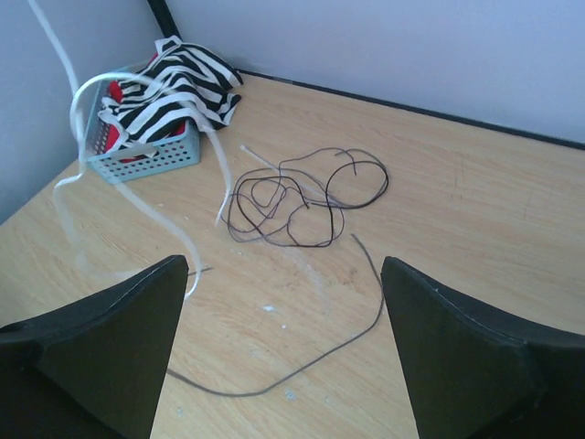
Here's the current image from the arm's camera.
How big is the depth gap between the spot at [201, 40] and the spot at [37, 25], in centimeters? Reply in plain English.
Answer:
Along the optical axis, the spot at [201, 40] is offset behind the spot at [37, 25] by 21.6cm.
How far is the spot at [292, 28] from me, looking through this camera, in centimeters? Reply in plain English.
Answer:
The camera is separated from the spot at [292, 28] by 73.2cm.
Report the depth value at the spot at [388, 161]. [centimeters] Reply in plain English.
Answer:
From the look of it, the spot at [388, 161] is 62.0cm from the camera.
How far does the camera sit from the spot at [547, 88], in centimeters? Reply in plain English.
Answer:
The spot at [547, 88] sits 55.8cm from the camera.
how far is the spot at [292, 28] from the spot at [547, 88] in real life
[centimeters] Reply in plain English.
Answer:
The estimated distance from the spot at [292, 28] to the spot at [547, 88] is 47.6cm.
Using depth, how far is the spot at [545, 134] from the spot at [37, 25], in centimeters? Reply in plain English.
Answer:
The spot at [545, 134] and the spot at [37, 25] sit about 97.1cm from each other.
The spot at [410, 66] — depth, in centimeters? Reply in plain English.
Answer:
The camera's distance to the spot at [410, 66] comes out to 65.6cm.
